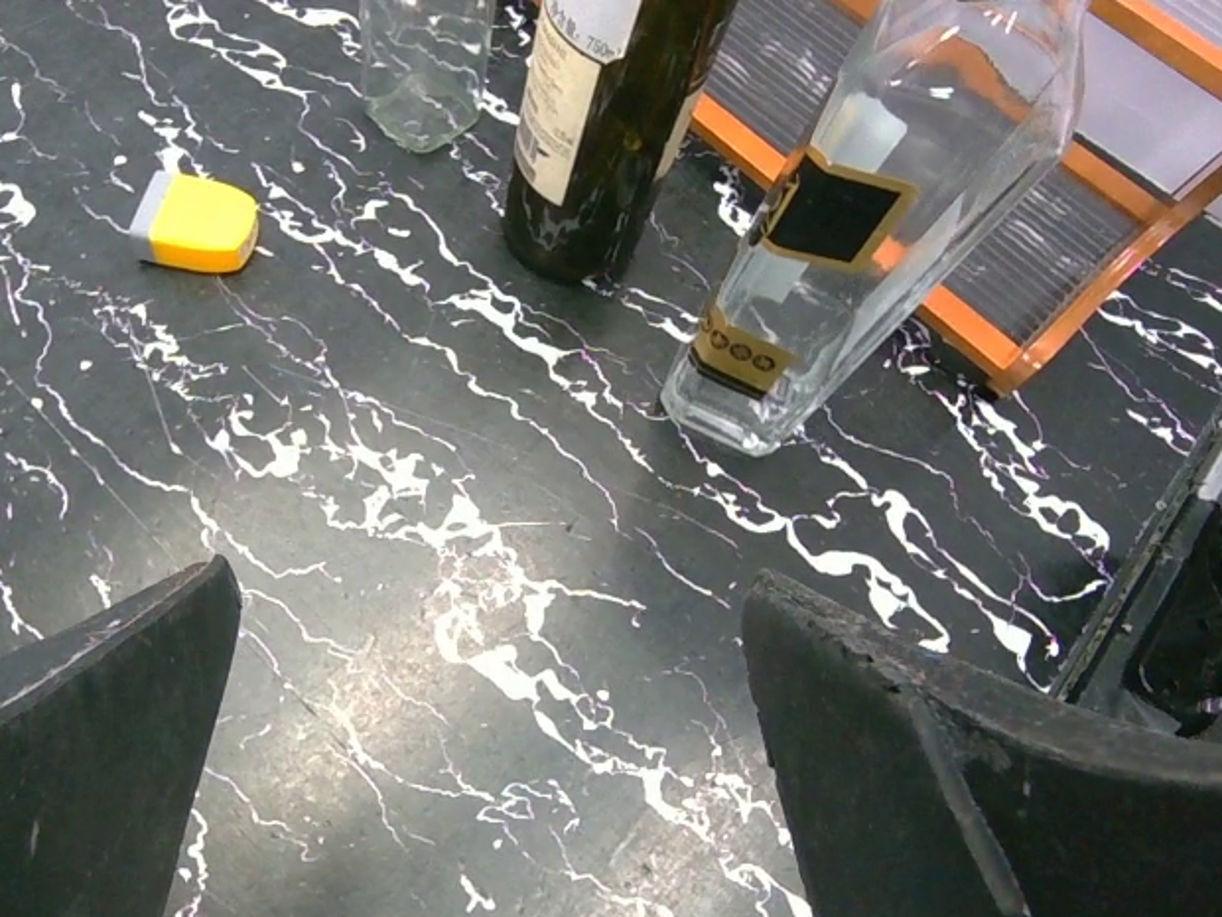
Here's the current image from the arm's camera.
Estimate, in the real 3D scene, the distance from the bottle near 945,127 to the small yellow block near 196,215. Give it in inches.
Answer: Close to 12.5 in.
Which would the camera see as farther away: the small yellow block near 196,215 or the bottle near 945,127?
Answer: The small yellow block, I'd say.
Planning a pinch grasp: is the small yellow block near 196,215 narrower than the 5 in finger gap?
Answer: Yes.
